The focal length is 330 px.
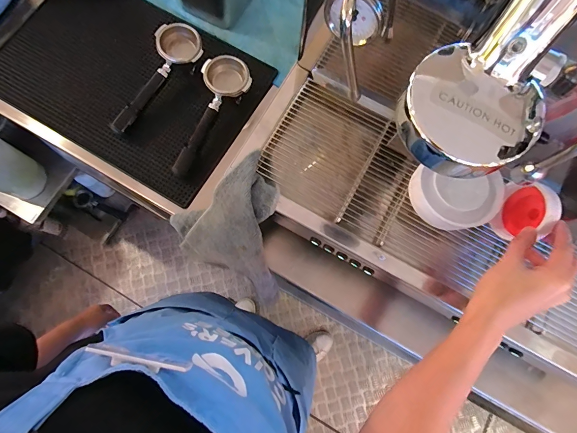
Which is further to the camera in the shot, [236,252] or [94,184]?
[94,184]

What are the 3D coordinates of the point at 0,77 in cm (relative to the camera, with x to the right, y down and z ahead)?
(-52.7, -25.4, 58.3)

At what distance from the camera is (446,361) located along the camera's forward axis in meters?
0.336

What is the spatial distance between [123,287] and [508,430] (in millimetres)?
1602

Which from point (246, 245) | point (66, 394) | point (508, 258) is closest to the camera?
point (66, 394)

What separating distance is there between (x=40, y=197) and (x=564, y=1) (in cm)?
114.6

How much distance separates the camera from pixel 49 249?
1.268 m

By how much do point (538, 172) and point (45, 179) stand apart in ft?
3.610

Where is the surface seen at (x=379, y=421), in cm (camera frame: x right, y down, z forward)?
(9.5, 21.6, 35.0)

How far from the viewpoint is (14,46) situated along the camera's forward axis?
58.7 centimetres

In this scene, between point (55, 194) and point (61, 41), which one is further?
point (55, 194)

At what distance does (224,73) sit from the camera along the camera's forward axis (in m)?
0.534

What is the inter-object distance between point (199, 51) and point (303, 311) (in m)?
1.043

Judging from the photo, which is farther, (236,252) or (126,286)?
(126,286)

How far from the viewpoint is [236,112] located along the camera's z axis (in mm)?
551

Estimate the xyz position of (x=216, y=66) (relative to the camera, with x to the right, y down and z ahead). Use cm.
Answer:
(-11.7, -23.9, 52.3)

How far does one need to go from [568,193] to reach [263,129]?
41.4cm

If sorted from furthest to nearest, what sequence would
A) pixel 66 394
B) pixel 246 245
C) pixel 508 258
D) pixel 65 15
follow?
pixel 65 15
pixel 246 245
pixel 508 258
pixel 66 394

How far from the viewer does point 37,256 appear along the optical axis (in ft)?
4.106

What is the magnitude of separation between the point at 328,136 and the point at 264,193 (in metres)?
0.134

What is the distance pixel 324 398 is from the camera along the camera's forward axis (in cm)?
126.0

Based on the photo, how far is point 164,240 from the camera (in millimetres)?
1358

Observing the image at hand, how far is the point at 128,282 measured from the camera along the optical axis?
131.3 cm
